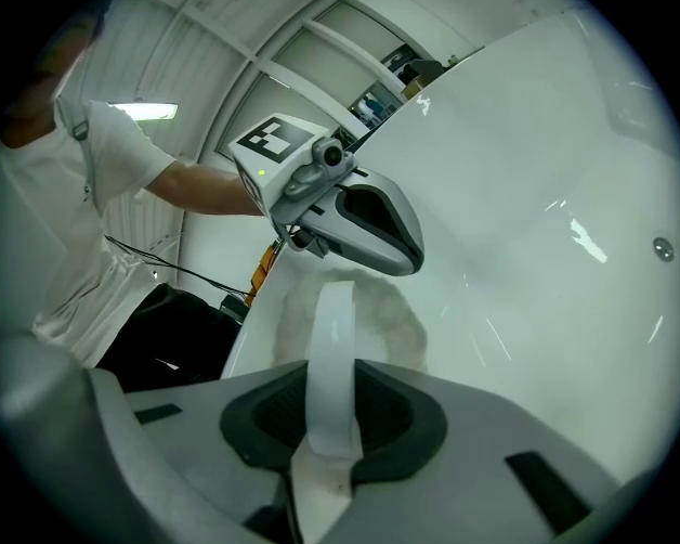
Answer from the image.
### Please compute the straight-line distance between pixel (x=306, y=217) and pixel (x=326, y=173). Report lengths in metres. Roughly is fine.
0.04

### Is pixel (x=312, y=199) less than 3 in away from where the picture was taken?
No

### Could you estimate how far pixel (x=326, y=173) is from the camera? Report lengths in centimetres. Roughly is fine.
14

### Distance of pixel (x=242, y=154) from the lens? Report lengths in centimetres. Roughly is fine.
12

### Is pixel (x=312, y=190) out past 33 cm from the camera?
No

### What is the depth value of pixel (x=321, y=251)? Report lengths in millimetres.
219

